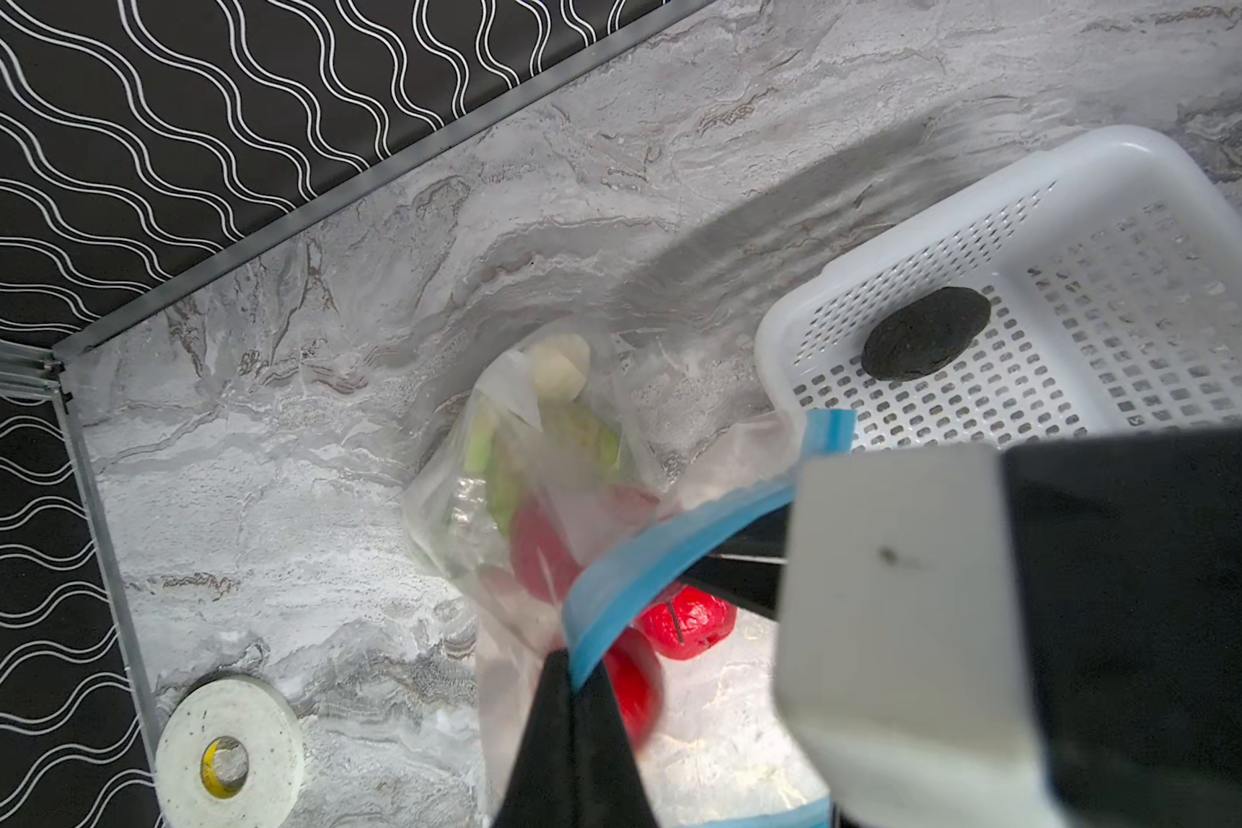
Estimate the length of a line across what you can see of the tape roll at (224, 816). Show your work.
Real span ≈ 12.1 cm
Edges: (156, 767), (303, 767)
Span in pixels = 303 - 156 = 147 px
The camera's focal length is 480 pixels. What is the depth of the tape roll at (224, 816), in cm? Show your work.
Depth = focal length × real span / span in pixels = 480 × 12.1 / 147 = 39.5 cm
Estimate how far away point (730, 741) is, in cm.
35.2
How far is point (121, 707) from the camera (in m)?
0.441
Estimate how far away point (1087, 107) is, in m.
0.385
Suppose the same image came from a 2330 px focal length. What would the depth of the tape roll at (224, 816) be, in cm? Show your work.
Depth = focal length × real span / span in pixels = 2330 × 12.1 / 147 = 191.8 cm
